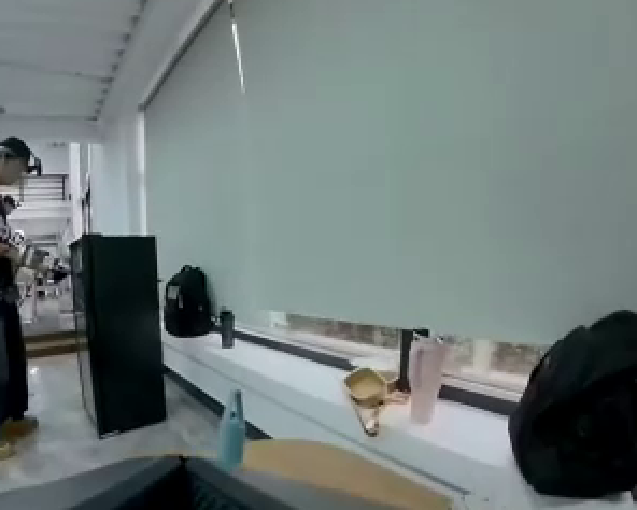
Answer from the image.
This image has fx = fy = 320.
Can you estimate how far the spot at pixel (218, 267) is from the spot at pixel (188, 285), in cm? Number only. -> 26.5
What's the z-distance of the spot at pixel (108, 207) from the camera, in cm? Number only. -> 321.2
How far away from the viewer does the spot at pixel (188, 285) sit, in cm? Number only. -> 200.3
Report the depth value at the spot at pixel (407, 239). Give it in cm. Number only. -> 111.6
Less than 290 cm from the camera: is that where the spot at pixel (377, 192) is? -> Yes
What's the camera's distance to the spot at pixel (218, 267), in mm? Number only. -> 1946
